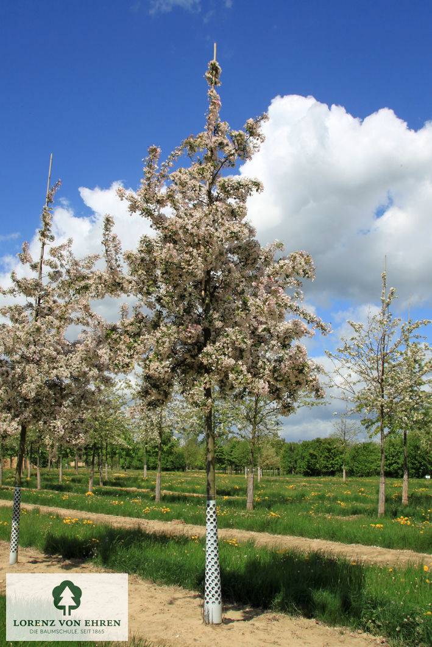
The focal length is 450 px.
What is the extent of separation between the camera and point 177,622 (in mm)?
6988

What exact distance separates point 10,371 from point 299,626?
8.01 metres

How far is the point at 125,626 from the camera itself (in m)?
6.72

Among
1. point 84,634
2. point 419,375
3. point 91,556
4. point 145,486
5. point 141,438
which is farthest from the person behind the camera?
point 145,486

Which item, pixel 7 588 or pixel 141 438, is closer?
pixel 7 588

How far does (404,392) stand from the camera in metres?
17.6

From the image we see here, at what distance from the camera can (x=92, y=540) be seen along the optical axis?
37.7 ft

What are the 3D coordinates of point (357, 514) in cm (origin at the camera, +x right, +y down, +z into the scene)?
(575, 778, 1823)

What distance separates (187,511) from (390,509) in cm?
808

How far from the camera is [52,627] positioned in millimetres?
6242

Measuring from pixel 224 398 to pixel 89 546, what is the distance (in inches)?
250

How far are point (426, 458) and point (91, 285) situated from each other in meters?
66.8

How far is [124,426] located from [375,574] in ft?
84.6

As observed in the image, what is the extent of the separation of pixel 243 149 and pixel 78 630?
8435 millimetres

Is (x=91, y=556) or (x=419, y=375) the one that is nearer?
(x=91, y=556)

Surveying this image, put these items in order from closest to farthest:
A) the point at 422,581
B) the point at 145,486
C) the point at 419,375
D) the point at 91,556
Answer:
the point at 422,581 < the point at 91,556 < the point at 419,375 < the point at 145,486

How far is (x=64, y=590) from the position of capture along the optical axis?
323 inches

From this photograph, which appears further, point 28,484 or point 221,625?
point 28,484

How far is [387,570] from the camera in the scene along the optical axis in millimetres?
8141

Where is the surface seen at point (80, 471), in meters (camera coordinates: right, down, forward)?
(-22.67, 24.70, 74.81)

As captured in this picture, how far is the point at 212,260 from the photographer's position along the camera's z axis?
771 cm

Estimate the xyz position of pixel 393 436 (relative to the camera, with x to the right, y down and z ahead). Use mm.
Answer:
(8400, 5322, 21172)

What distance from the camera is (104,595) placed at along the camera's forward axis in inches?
323
